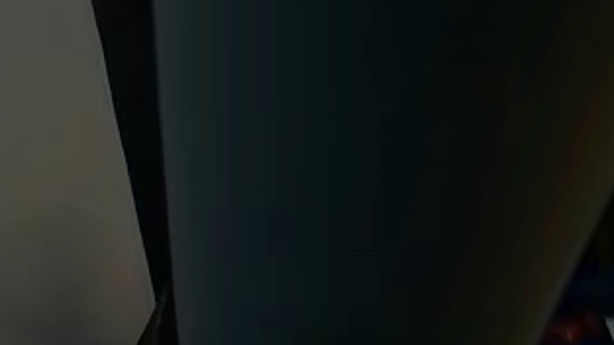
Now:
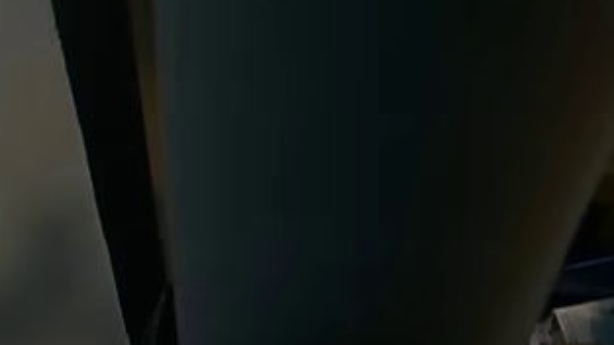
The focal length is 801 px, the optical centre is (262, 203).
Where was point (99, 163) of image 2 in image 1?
[119, 63]
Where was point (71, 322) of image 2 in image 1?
[94, 232]
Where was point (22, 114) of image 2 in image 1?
[48, 11]
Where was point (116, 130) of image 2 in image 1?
[135, 29]
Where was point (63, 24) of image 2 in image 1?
out of view
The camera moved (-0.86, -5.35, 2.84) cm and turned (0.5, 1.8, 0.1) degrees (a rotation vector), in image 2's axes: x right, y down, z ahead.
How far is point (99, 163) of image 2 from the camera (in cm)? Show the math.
Match in image 1: (119, 63)
Lens distortion: small
Corrected for the turn = (119, 63) rotated by (-0.5, -1.8, -0.1) degrees = (93, 70)
Disparity in y = 70 − 163 = -93 px
Pixels from centre = 70 − 203 = -133 px
Depth = (focal length × move down − pixels from centre × move ahead) ÷ disparity = (801 × (-5.35) − (-133) × 2.84) ÷ (-93) = (-4285.35 − (-377.72)) ÷ (-93) = -3907.63 ÷ (-93) = 42.0 cm
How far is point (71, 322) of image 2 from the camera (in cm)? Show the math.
Match in image 1: (94, 232)
Lens distortion: small
Corrected for the turn = (94, 232) rotated by (-0.5, -1.8, -0.1) degrees = (68, 240)
Disparity in y = 240 − 322 = -82 px
Pixels from centre = 240 − 203 = 37 px
Depth = (focal length × move down − pixels from centre × move ahead) ÷ disparity = (801 × (-5.35) − 37 × 2.84) ÷ (-82) = (-4285.35 − 105.08) ÷ (-82) = -4390.43 ÷ (-82) = 53.5 cm
